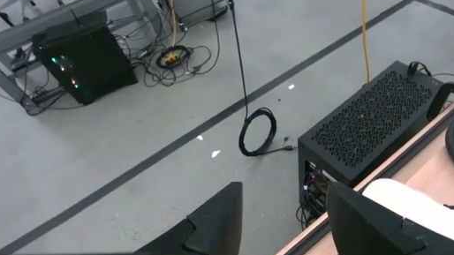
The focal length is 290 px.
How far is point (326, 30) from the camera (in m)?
2.359
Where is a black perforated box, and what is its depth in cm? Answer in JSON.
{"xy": [374, 118], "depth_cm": 102.5}
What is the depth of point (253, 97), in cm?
200.3
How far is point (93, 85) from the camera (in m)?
2.108
